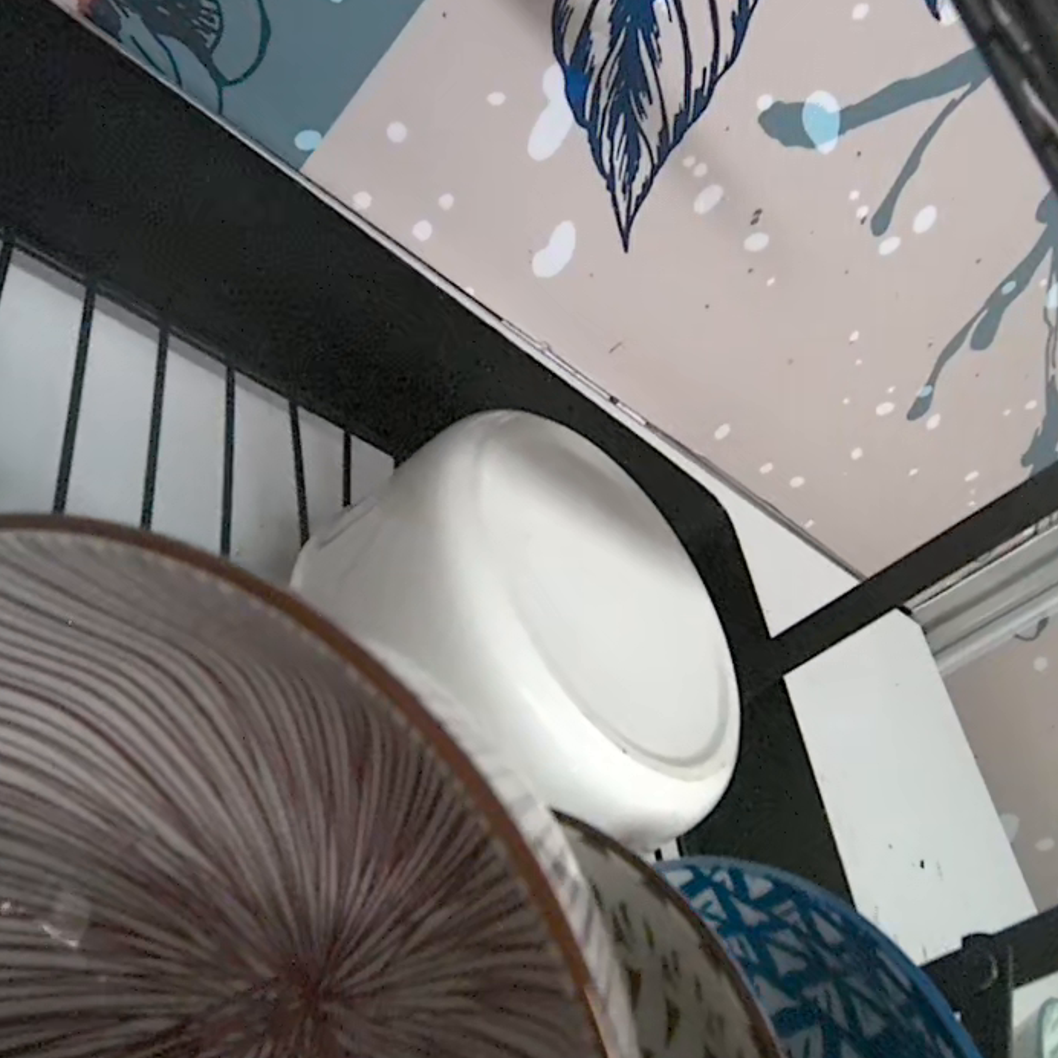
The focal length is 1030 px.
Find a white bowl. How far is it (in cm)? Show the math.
Location: (514, 571)
Edges: (393, 475), (734, 761)
Apparent span = √((734 − 393)² + (761 − 475)²) = 445 px
Actual span ≈ 9.8 cm
Depth = focal length × actual span / apparent span = 1030 × 9.8 / 445 = 22.7 cm
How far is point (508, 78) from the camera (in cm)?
42.1
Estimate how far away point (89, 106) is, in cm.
21.9
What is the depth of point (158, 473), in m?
0.232
